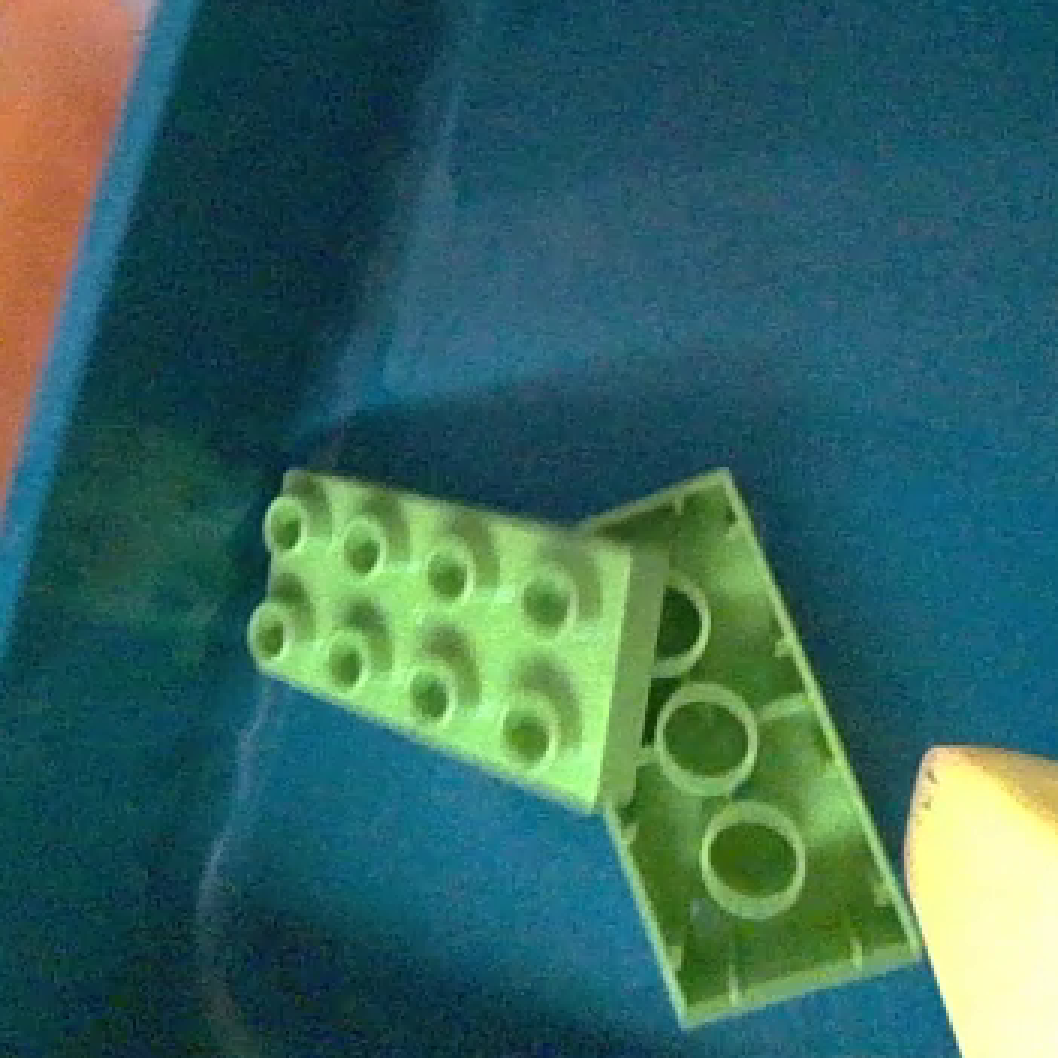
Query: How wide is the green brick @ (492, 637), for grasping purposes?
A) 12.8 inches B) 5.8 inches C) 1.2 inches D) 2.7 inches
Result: C
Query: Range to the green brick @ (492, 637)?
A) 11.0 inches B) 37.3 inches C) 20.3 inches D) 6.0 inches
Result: D
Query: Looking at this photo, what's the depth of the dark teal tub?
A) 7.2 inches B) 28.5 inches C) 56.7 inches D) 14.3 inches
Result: A
